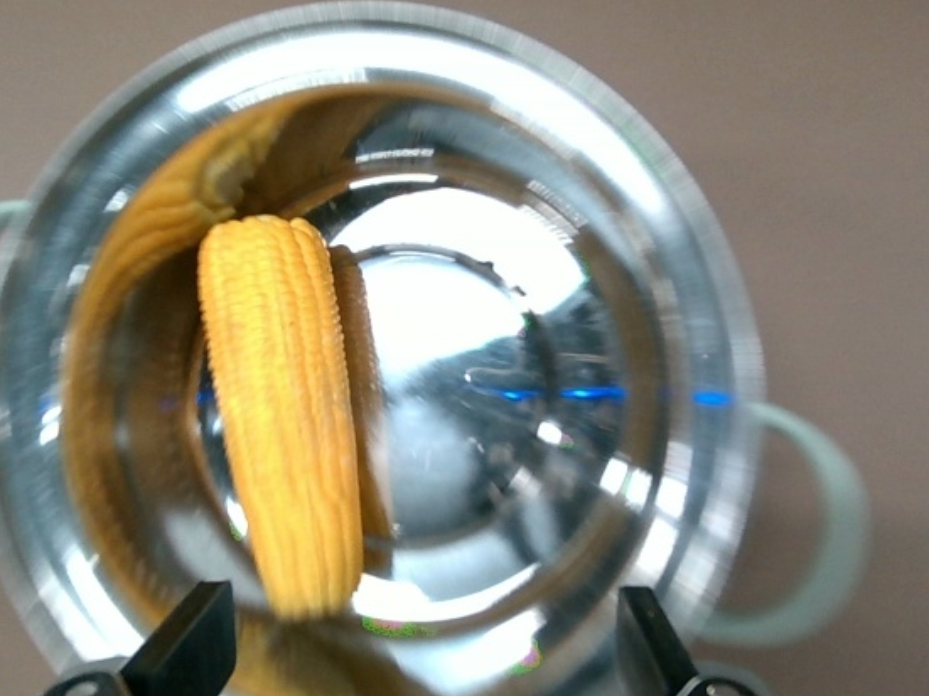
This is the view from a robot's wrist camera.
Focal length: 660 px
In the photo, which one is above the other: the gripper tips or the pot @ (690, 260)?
the pot @ (690, 260)
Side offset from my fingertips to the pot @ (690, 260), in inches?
2.8 inches to the right
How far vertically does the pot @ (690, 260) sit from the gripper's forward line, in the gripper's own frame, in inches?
3.4 inches up
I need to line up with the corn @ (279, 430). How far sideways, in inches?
2.3 inches to the left
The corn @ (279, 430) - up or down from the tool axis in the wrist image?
up
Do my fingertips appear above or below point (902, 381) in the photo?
below
